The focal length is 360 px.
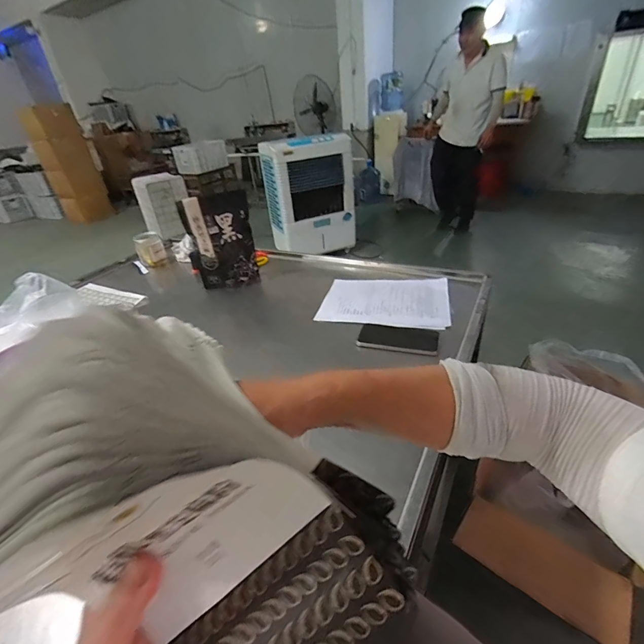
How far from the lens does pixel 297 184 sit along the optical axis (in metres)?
2.773

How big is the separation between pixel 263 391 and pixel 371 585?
0.410 ft

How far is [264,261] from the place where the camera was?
3.864 ft

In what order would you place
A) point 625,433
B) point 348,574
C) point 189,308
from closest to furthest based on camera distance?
point 348,574 < point 625,433 < point 189,308

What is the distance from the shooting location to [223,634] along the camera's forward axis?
0.200 metres

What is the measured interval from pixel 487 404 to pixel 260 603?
196mm

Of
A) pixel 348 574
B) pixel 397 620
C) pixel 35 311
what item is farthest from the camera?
pixel 35 311

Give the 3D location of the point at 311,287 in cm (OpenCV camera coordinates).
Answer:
(-3.5, -11.2, 114.5)

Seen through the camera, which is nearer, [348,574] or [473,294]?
[348,574]

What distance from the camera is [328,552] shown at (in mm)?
193

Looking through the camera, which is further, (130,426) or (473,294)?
(473,294)

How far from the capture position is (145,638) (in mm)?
204

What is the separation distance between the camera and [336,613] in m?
0.186

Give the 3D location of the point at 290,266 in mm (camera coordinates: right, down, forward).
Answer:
(-104, -181, 1170)

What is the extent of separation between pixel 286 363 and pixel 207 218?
1.568 feet

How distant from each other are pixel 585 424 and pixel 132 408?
0.285 m

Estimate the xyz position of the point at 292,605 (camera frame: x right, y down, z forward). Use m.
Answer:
(-0.016, 0.155, 0.194)

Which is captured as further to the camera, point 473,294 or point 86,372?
point 473,294

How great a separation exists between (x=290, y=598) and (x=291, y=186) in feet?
9.408

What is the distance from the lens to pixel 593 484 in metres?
0.250

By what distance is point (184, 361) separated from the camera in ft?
0.679

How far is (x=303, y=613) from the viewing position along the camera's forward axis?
0.191 meters

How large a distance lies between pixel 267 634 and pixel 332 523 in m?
0.071
